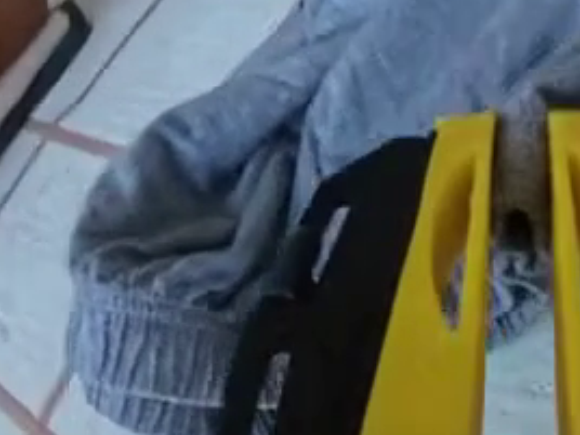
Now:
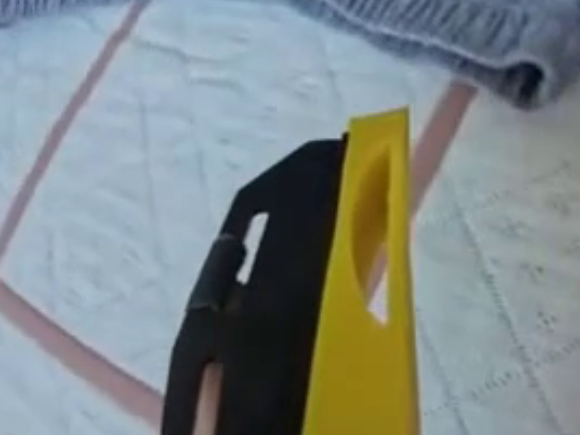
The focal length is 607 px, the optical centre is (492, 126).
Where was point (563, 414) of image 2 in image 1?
out of view
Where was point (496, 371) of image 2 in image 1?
out of view
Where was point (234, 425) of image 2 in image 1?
on the gripper
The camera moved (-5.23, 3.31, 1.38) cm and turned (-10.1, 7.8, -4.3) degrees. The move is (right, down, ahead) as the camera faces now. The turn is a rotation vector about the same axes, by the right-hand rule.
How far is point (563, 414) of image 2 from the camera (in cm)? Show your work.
In image 1: out of view, so can't triangulate
Depth ≈ 20.7 cm
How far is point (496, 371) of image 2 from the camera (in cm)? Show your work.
In image 1: out of view, so can't triangulate
Depth ≈ 21.8 cm
